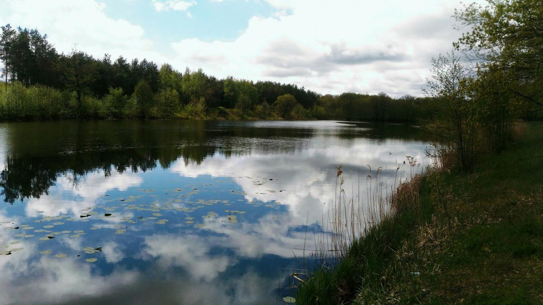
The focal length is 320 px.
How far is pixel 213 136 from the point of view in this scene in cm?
4219

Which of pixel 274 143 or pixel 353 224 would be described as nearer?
pixel 353 224

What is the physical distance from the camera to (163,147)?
28.6 m

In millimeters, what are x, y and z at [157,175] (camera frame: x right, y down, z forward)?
(-6125, 1242, 17203)

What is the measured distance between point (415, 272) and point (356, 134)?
47.9 m

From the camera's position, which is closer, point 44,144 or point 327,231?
point 327,231

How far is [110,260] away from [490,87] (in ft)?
47.7

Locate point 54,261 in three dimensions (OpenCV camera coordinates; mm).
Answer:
(-5027, 2521, 7391)

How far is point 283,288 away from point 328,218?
4691 mm

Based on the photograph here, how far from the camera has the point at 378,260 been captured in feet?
23.9

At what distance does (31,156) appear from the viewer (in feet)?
68.8

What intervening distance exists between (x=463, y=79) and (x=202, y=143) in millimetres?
24992

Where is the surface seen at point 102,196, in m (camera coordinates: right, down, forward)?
(-6.81, 1.78, 12.85)

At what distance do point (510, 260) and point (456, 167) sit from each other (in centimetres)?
1266

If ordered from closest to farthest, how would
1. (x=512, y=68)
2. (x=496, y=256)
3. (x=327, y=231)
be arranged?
(x=496, y=256) → (x=327, y=231) → (x=512, y=68)

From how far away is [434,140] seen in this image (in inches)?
911

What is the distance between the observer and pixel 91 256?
7727 mm

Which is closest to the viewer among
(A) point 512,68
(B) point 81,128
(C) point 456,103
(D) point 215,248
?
(D) point 215,248

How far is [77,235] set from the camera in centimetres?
888

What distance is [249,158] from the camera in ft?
80.9

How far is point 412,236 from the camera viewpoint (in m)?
8.62

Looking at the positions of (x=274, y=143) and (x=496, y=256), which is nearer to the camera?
(x=496, y=256)

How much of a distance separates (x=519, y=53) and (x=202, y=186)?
1507 cm
